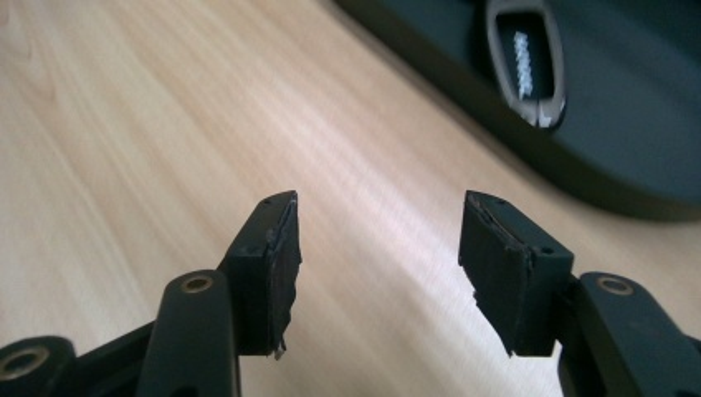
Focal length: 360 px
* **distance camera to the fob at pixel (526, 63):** 17.9 cm
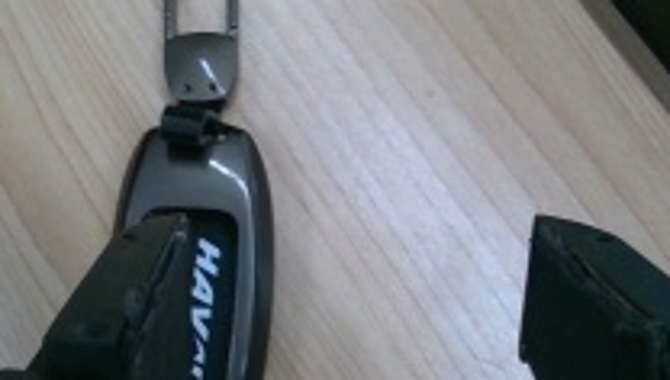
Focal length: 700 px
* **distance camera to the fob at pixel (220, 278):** 17.0 cm
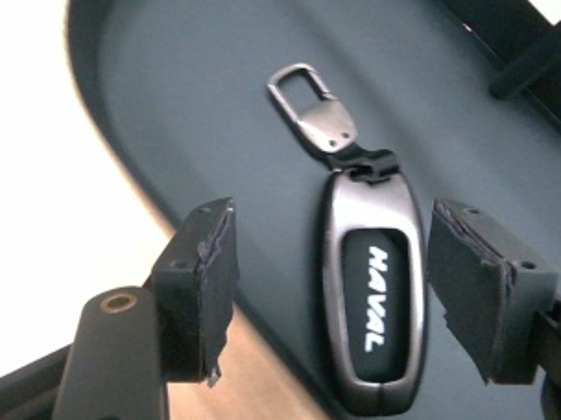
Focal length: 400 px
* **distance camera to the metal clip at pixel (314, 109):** 16.9 cm
